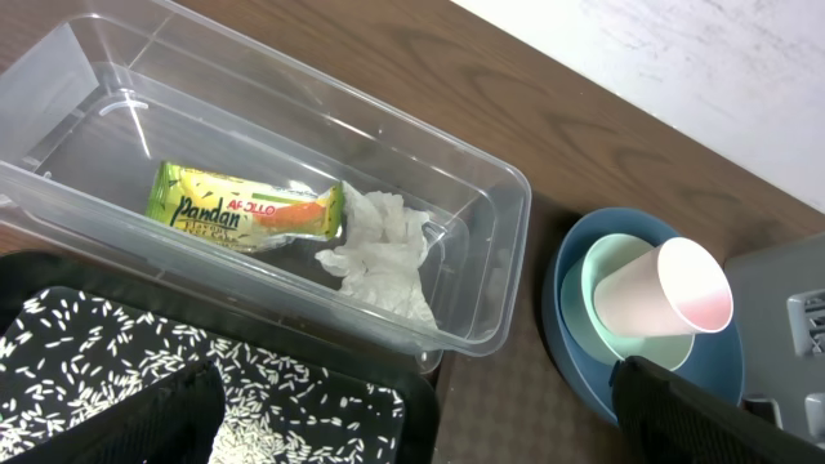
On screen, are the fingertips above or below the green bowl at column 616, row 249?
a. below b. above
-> a
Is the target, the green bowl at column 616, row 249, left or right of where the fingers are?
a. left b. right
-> b
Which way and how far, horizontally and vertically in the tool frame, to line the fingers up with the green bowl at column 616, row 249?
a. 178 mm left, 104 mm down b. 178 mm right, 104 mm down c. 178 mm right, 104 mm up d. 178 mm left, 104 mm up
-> b
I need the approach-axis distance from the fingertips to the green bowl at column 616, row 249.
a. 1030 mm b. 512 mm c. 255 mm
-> c
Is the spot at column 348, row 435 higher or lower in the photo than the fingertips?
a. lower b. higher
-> a
